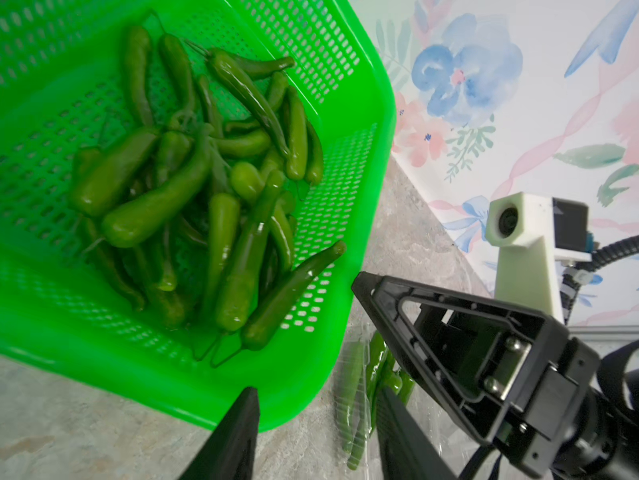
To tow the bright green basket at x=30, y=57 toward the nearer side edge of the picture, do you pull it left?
yes

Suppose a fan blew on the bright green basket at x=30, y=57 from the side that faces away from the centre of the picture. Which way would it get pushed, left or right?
right

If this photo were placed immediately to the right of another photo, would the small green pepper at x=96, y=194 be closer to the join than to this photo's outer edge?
yes

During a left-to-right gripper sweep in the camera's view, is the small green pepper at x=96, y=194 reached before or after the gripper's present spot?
before

